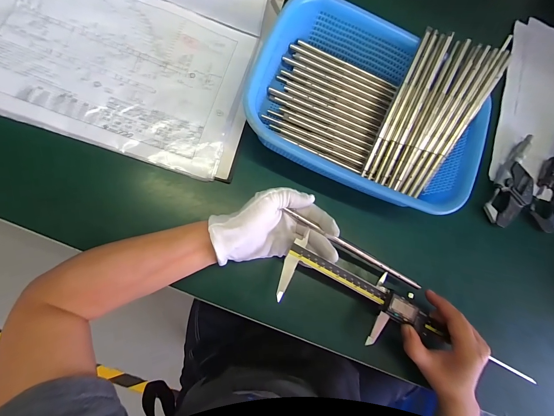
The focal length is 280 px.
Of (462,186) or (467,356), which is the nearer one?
(467,356)

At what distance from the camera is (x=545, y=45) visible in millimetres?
458

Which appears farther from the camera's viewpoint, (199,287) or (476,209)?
(476,209)

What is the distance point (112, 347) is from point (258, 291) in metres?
0.809

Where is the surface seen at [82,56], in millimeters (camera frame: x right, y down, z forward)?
(-235, -183, 337)

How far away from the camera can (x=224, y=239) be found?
28.1cm

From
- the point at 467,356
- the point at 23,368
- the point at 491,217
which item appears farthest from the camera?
the point at 491,217

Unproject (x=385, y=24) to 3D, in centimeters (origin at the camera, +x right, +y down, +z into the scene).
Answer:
(13.6, -23.2, 35.2)

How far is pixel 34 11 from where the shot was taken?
0.332m

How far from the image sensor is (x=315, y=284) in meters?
0.358

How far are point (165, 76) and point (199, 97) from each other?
0.160ft

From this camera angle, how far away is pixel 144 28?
355 mm

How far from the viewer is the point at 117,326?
35.42 inches

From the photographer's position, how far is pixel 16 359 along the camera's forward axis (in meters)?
0.228

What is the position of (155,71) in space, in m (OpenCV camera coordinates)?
(-0.153, -0.173, 0.352)

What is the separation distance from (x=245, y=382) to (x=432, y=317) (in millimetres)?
257

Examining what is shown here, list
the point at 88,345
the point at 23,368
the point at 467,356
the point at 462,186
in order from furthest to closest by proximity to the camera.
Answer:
the point at 462,186
the point at 467,356
the point at 88,345
the point at 23,368

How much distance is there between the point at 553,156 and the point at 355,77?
0.342 m

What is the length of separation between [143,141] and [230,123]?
0.109 metres

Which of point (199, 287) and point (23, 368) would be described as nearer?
point (23, 368)

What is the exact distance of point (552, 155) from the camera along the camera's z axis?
0.439 metres

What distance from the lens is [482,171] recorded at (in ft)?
1.438

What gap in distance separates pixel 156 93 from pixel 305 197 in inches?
8.98
